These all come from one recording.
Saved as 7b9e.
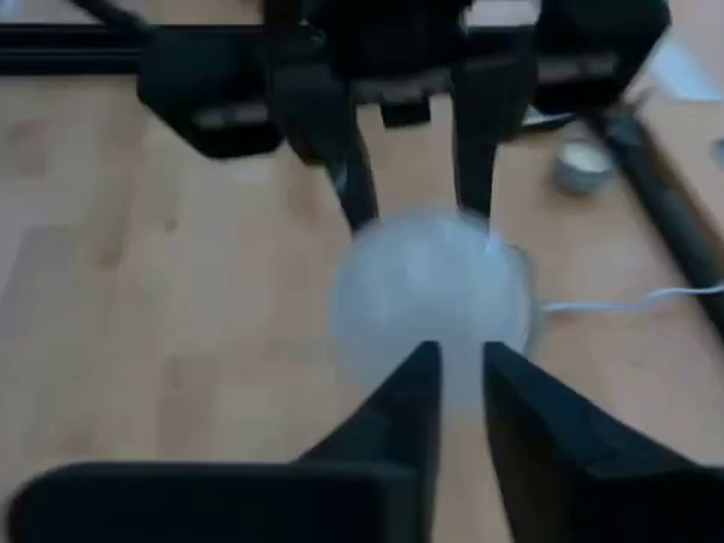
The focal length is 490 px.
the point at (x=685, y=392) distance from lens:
15.0 inches
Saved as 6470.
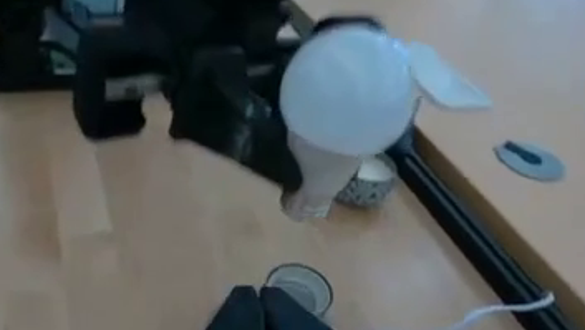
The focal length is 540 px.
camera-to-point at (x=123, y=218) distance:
17.5 inches
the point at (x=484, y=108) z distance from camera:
29.0 inches
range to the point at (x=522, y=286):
18.4 inches
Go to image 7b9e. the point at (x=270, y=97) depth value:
7.3 inches
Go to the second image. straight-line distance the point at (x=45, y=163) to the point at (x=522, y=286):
17.0 inches
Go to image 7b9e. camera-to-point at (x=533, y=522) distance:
2.7 inches
